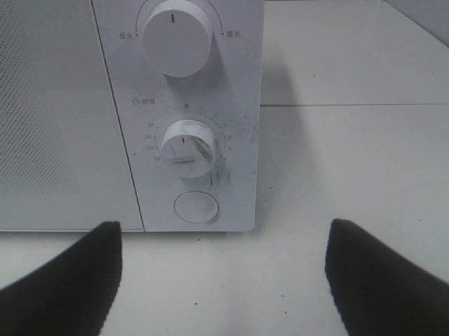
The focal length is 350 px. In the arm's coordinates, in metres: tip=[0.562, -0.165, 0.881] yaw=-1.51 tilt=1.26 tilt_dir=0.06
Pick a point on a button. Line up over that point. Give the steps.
Button: at (196, 208)
Spot straight below the gripper: below the image
Error right in the image ≈ -0.019 m
Error up in the image ≈ 0.116 m
Image right, in the arm's axes = (cos(yaw), sin(yaw)) = (cos(-1.51), sin(-1.51)) = (0.061, -0.998)
Image up, in the arm's axes = (-sin(yaw), cos(yaw)) = (0.998, 0.061)
Move = error right * image right + error up * image up = -0.019 * (0.061, -0.998) + 0.116 * (0.998, 0.061) = (0.115, 0.026) m
Target = tip + move = (0.562, -0.165) + (0.115, 0.026) = (0.677, -0.139) m
Distance to move = sqrt(0.115^2 + 0.026^2) = 0.118 m
Already lined up (within 0.02 m)? 0.118 >= 0.02, so no
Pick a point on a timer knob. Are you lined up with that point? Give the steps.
Timer knob: at (187, 147)
Spot straight below the gripper: below the image
Error right in the image ≈ -0.022 m
Error up in the image ≈ 0.104 m
Image right, in the arm's axes = (cos(yaw), sin(yaw)) = (cos(-1.51), sin(-1.51)) = (0.061, -0.998)
Image up, in the arm's axes = (-sin(yaw), cos(yaw)) = (0.998, 0.061)
Move = error right * image right + error up * image up = -0.022 * (0.061, -0.998) + 0.104 * (0.998, 0.061) = (0.102, 0.028) m
Target = tip + move = (0.562, -0.165) + (0.102, 0.028) = (0.664, -0.137) m
Distance to move = sqrt(0.102^2 + 0.028^2) = 0.106 m
Lined up (within 0.02 m)? 0.106 >= 0.02, so no
